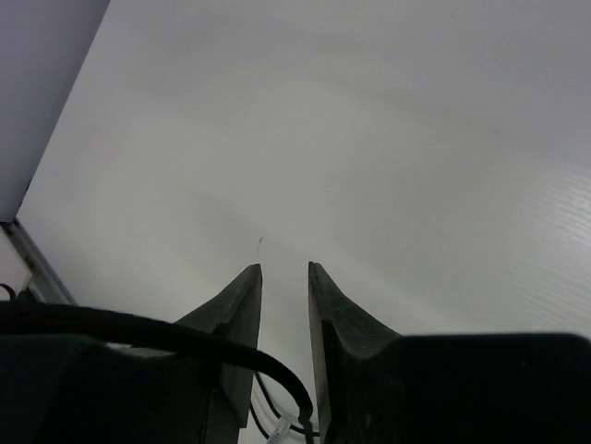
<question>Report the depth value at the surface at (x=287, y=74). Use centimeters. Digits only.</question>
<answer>31.4</answer>
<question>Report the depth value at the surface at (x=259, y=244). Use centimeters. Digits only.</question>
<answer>29.8</answer>
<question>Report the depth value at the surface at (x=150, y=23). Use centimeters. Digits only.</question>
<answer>44.3</answer>
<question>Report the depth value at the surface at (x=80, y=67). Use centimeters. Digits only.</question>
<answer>57.3</answer>
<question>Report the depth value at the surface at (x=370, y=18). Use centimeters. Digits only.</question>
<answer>27.9</answer>
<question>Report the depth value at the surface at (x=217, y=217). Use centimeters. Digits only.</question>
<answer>32.8</answer>
